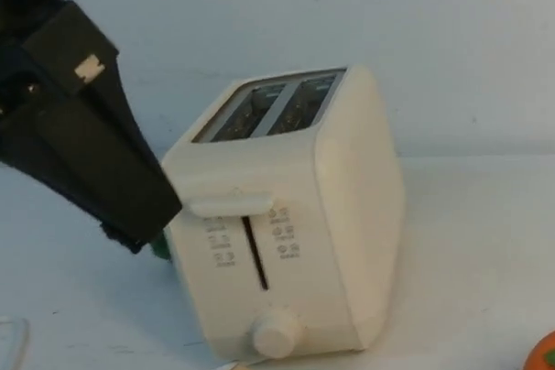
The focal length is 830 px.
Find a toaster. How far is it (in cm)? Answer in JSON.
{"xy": [282, 163], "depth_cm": 51.8}
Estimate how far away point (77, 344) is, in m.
0.680
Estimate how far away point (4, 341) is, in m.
0.716
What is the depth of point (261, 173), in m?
0.515
